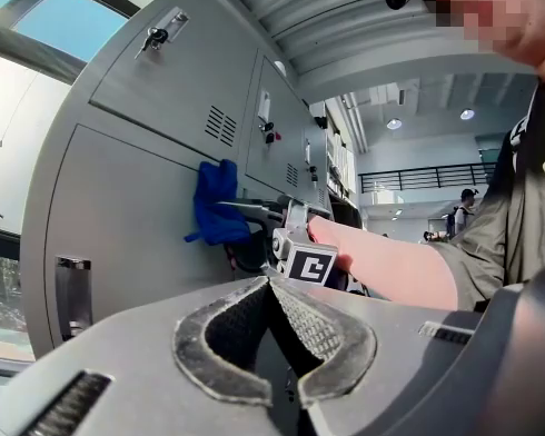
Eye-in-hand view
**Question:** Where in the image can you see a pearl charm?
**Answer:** I can't find the pearl charm in this picture.

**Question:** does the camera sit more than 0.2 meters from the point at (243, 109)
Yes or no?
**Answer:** yes

